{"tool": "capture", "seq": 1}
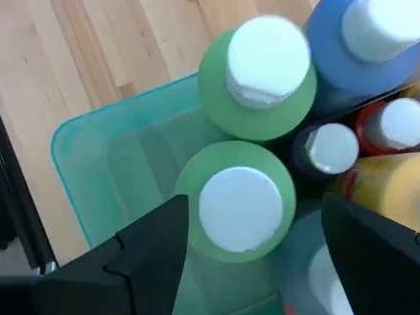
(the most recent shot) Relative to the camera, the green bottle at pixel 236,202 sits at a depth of 11.0 centimeters.
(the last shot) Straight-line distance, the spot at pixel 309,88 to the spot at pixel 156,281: 9.2 centimeters.
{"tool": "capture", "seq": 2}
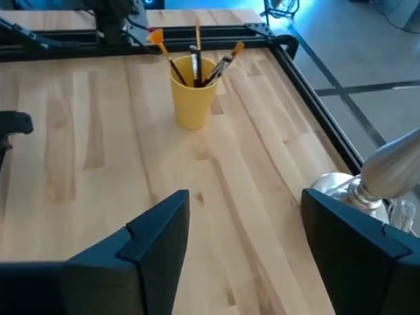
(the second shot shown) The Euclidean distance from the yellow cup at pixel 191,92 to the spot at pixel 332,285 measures 37.9 centimeters.
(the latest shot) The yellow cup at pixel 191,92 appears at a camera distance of 43.1 centimeters.
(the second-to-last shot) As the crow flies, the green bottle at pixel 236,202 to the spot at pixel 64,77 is 22.2 centimeters.
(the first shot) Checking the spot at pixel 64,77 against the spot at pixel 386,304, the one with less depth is the spot at pixel 386,304.
